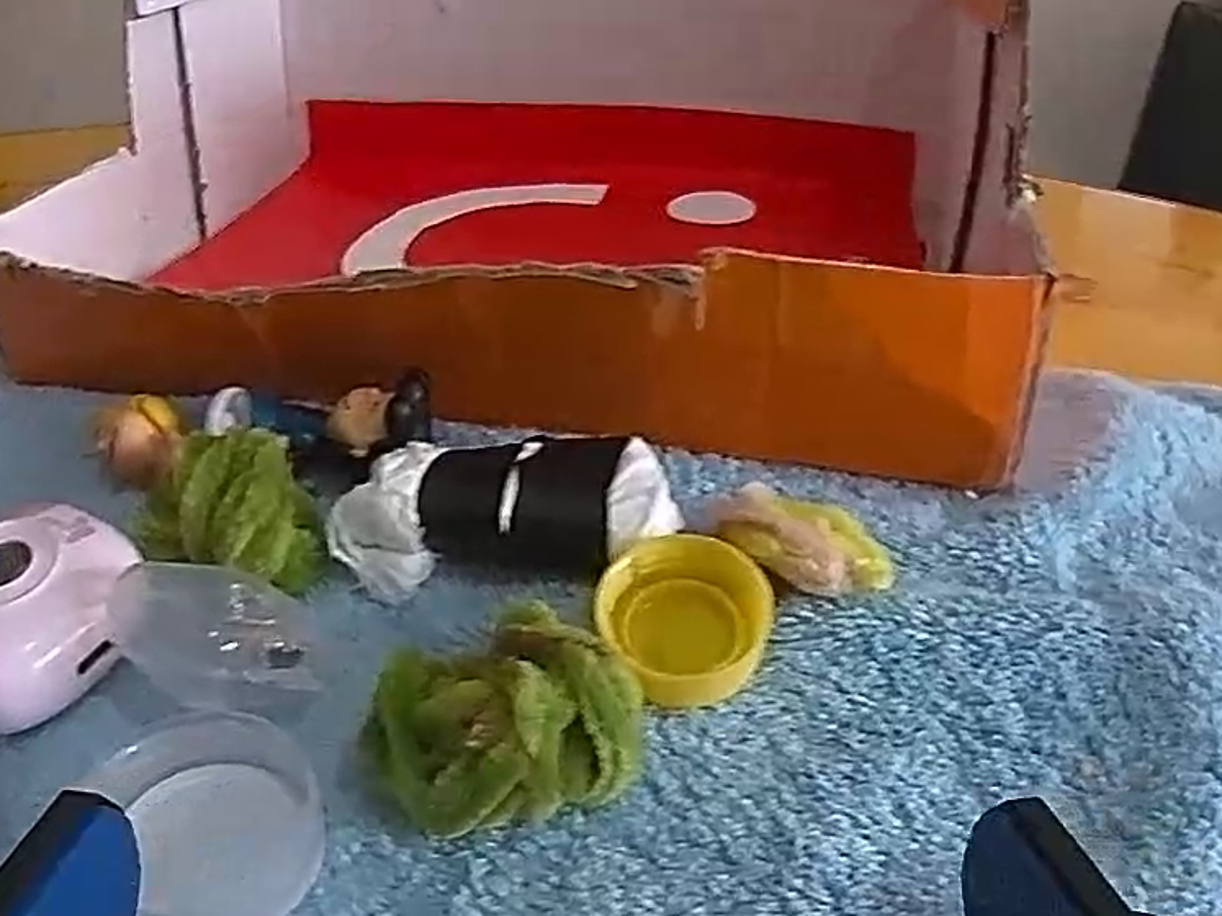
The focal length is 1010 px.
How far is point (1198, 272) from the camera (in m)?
0.353
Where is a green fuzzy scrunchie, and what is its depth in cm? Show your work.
Location: (530, 725)
Opposite edges: (476, 652), (541, 818)
Apparent span = sqrt((541 - 476)^2 + (818 - 652)^2) = 178 px
Physical span ≈ 2.7 cm
Distance = focal length * physical span / apparent span = 1010 * 2.7 / 178 = 15.3 cm
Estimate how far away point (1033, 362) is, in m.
0.196
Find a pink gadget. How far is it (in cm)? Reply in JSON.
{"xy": [2, 635], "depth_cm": 16.5}
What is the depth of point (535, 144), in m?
0.396
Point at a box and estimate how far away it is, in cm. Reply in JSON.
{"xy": [694, 185], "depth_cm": 38.2}
